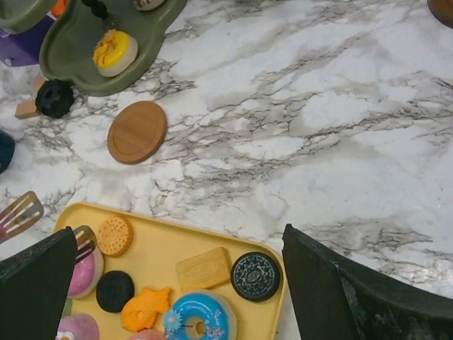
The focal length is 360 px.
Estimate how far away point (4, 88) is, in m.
0.666
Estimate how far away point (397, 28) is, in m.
0.371
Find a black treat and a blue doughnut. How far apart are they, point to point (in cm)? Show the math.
Black treat: at (255, 272), depth ≈ 33.7 cm
Blue doughnut: at (207, 308), depth ≈ 32.8 cm
Offset across the image ≈ 5.4 cm
Depth offset = 33.7 − 32.8 = 0.9 cm
Straight-line distance = √(offset across the image² + depth offset²) = √(5.4² + 0.9²) = 5.5 cm
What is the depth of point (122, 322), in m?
0.379
